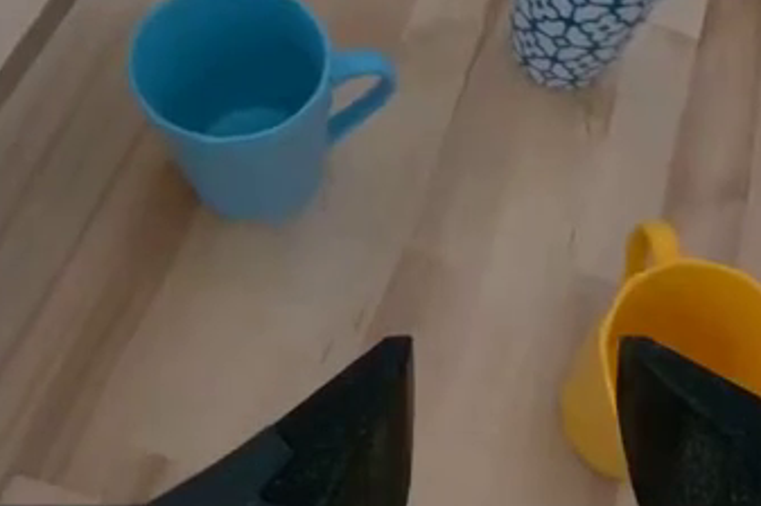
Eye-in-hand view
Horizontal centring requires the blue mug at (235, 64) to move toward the right.
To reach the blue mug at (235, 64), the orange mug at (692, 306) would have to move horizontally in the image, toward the left.
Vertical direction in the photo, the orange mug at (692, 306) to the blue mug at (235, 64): up.
